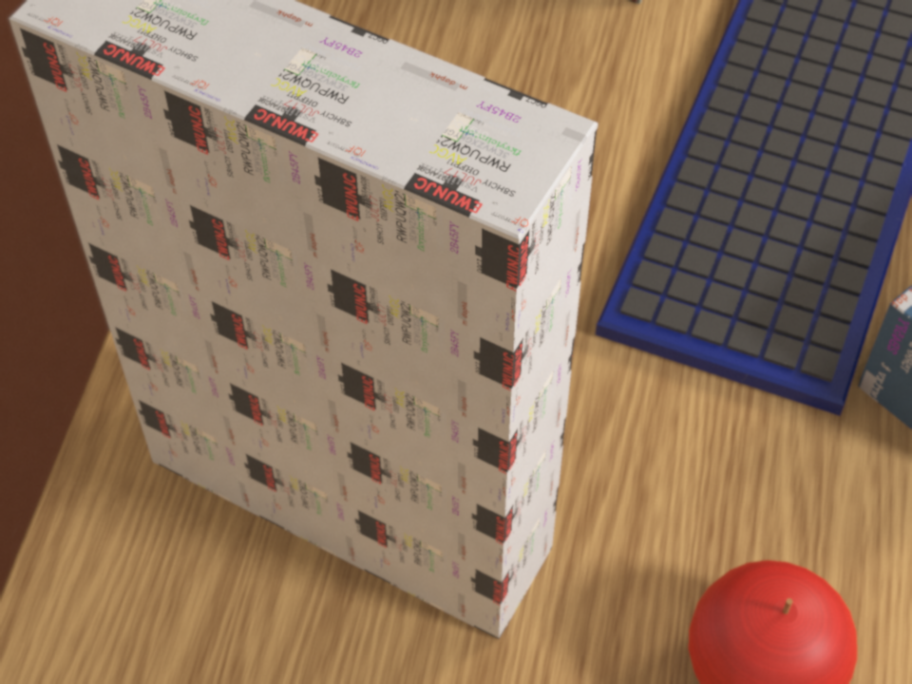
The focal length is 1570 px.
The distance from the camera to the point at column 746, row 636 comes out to 0.655 m.
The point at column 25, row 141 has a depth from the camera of 2.037 m.
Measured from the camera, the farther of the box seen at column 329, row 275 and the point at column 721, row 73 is the point at column 721, row 73.
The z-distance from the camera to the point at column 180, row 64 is 0.514 m.
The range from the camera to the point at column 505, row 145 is 0.494 m.
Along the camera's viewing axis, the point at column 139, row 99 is 0.523 m out.
